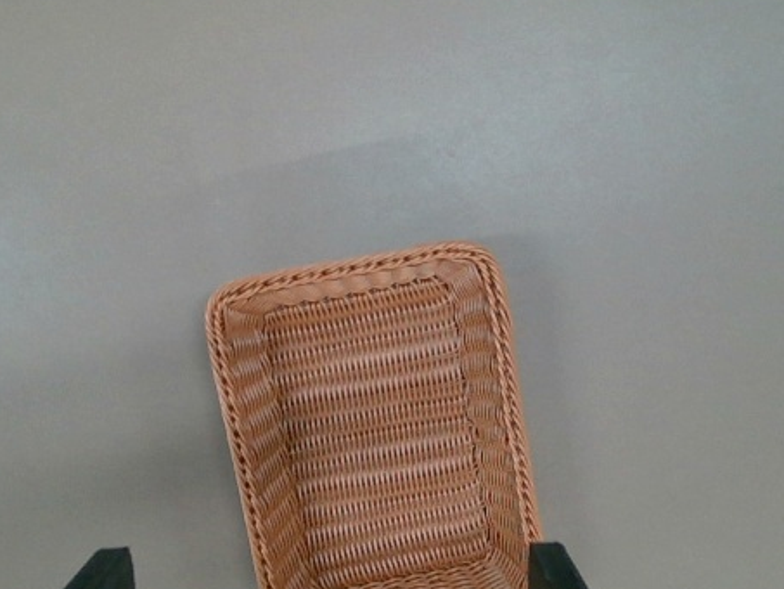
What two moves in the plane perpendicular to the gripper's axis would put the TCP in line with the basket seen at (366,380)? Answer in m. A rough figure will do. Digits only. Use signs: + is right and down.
(0.01, 0.05)
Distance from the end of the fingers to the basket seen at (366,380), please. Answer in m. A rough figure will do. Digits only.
0.44
